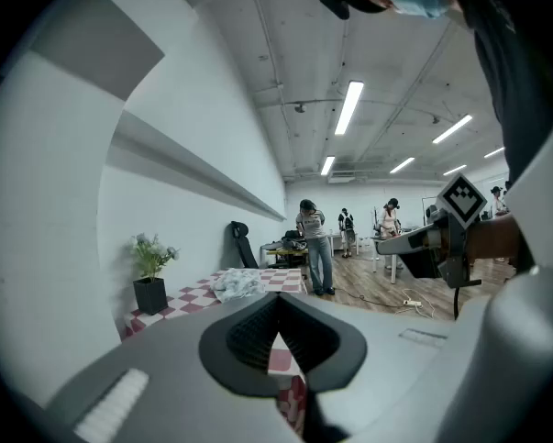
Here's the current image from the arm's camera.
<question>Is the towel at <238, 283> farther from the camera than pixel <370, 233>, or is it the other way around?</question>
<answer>pixel <370, 233></answer>
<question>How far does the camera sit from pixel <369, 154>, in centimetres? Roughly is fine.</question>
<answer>about 380 centimetres</answer>
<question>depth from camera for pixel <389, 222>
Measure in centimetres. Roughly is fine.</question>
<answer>about 258 centimetres</answer>
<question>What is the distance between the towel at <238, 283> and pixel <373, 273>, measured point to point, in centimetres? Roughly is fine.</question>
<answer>about 308 centimetres</answer>
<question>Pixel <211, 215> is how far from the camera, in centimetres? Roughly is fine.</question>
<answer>about 103 centimetres</answer>
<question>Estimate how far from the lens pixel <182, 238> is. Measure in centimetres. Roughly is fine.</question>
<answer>about 73 centimetres</answer>
